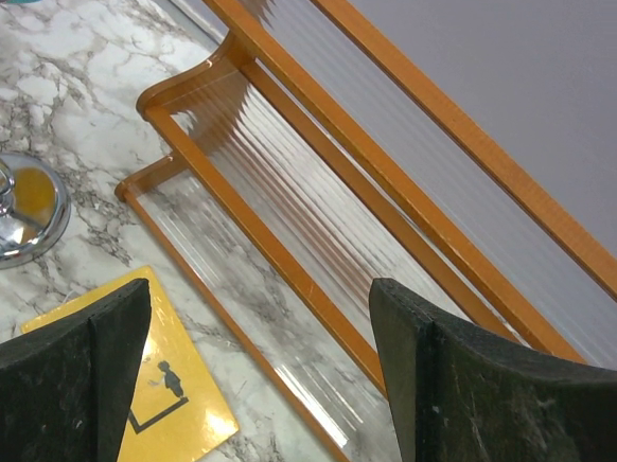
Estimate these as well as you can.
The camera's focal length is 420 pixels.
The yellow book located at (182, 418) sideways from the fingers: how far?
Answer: 9.5 cm left
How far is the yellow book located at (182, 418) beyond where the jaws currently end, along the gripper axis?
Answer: 5.0 cm
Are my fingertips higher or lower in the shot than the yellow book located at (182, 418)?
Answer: higher
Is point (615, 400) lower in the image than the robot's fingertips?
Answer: yes
